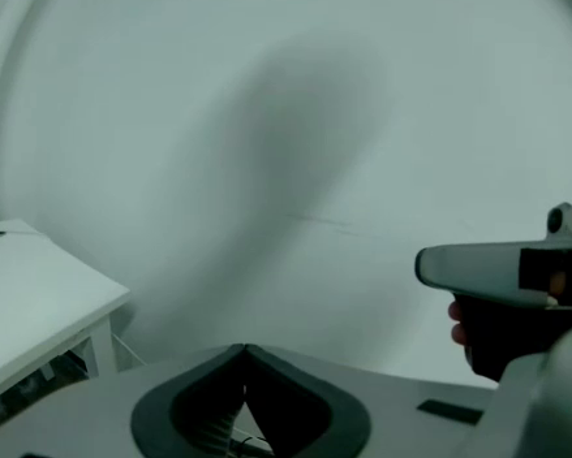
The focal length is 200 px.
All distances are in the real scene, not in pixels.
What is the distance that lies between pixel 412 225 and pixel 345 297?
19.5 cm

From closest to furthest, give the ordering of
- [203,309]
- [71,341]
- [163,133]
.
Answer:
[71,341], [163,133], [203,309]

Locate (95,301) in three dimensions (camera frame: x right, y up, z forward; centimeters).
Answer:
(-31.3, -11.6, 21.9)

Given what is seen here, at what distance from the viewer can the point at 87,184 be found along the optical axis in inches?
14.31

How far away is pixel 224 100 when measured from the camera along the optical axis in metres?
0.349

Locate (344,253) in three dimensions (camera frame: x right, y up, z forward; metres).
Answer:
(0.115, -0.046, 0.384)

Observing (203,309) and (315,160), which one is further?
(203,309)

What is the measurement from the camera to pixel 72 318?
0.536 feet

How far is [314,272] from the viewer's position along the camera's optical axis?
1.284 feet

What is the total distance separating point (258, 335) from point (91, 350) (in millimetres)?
361

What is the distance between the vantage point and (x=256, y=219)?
1.248 feet

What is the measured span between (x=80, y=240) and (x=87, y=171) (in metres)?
0.210

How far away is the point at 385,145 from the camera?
359 millimetres

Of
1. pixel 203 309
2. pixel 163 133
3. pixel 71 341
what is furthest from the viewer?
pixel 203 309

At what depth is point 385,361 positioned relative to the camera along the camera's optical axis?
41.1cm

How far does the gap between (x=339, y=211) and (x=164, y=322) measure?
1.657 feet

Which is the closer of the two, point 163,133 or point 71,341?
point 71,341

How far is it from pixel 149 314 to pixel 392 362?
653mm

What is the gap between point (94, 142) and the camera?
349mm

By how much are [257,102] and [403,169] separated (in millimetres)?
304

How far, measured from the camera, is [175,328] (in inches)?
16.63

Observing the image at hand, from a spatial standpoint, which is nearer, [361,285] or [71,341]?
[71,341]

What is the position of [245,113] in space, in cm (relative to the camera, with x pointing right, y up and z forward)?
(-7.1, 22.6, 35.4)
